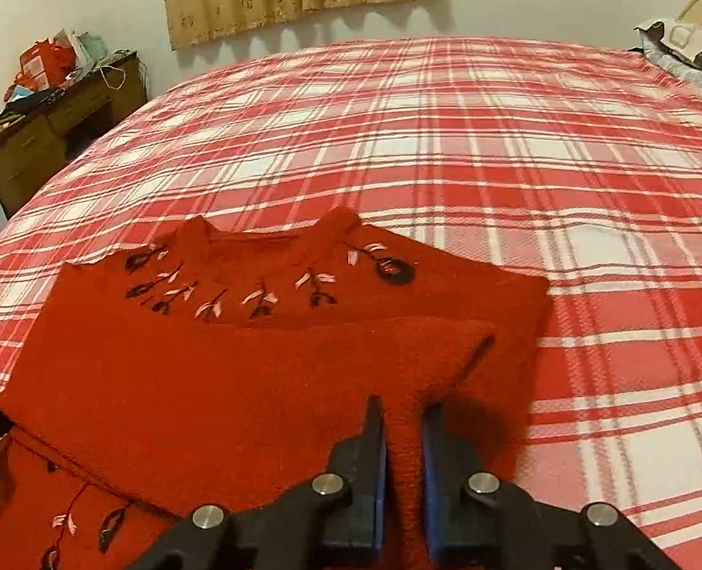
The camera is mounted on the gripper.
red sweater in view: Yes
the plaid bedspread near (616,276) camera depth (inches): 8.6
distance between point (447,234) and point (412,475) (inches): 8.3
